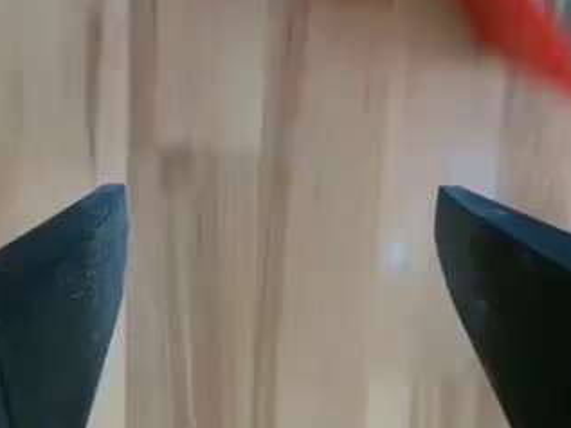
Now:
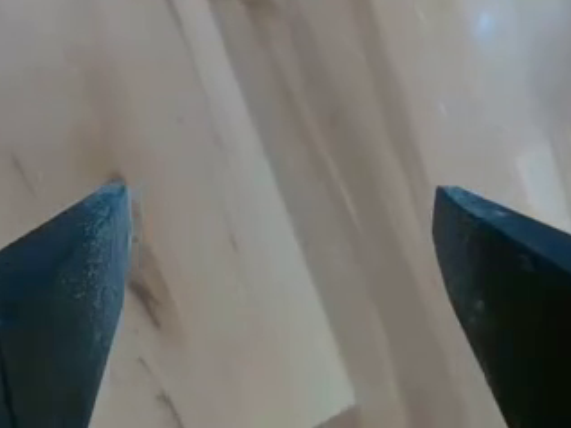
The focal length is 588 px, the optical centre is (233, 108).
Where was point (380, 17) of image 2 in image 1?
[291, 216]
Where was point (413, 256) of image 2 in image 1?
out of view
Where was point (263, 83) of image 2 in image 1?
[151, 238]
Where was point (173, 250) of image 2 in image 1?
hidden
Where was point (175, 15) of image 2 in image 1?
[92, 149]
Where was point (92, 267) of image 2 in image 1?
on the gripper
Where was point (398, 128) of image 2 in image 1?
[266, 322]
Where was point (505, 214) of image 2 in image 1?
on the gripper
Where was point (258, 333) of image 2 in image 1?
out of view
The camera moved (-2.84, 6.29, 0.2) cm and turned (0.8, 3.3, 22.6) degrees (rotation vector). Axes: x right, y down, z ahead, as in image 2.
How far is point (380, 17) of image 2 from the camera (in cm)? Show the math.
Same point in image 1: (291, 216)
Lens distortion: small
Corrected for the turn = (291, 216) rotated by (-0.8, -3.3, -22.6) degrees = (296, 200)
Shift in y = 200 − 17 = 183 px
Pixels from centre = 200 − 108 = 92 px
Depth = (focal length × move down − pixels from centre × move ahead) ÷ shift = (588 × 6.29 − 92 × 0.2) ÷ 183 = (3698.52 − 18.4) ÷ 183 = 3680.12 ÷ 183 = 20.1 cm
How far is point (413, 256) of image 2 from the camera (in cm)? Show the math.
Same point in image 1: out of view, so can't triangulate
Depth by eye ≈ 20.4 cm
